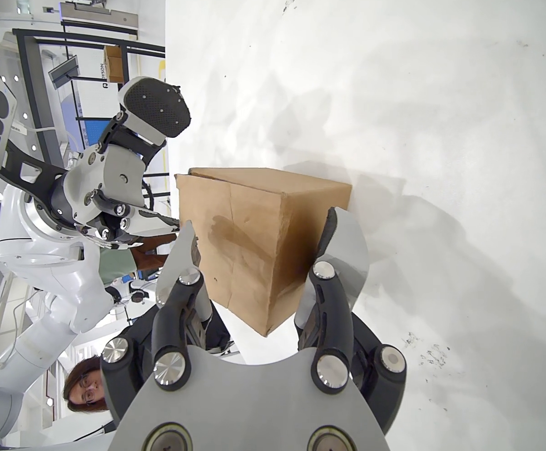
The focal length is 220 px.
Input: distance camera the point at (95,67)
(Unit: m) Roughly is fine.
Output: The camera is 2.60 meters from the point at (95,67).
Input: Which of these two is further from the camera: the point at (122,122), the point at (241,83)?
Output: That would be the point at (241,83).
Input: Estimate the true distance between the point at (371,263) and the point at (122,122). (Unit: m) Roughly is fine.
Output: That's roughly 0.22 meters.
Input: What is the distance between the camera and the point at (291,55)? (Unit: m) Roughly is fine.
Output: Somewhere near 0.17 meters.
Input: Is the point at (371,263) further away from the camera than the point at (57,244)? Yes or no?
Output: No
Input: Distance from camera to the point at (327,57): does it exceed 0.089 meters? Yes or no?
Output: Yes
